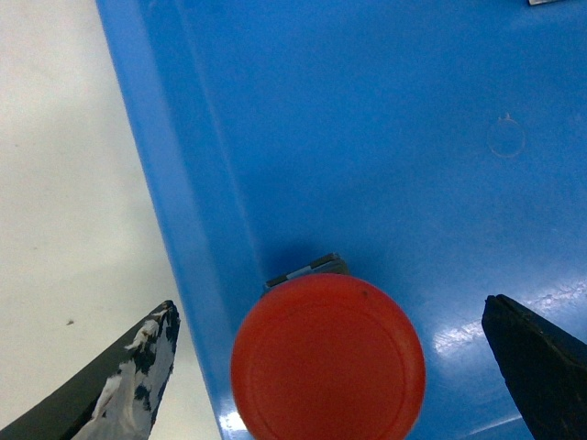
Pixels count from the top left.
**Question:** Looking at this photo, what's the depth of the shallow blue tray at (366, 111)?
**Answer:** 16 cm.

**Question:** Which is closer to where the photo was taken from, pixel (10, 289) or the red button at (327, 358)?
**Answer:** The red button at (327, 358).

**Question:** I'm checking: pixel (66, 414) further than 4 cm from the camera?
**Answer:** Yes.

**Question:** Taking 8 cm as the threshold, is pixel (404, 177) beyond it from the camera?
**Answer:** Yes.

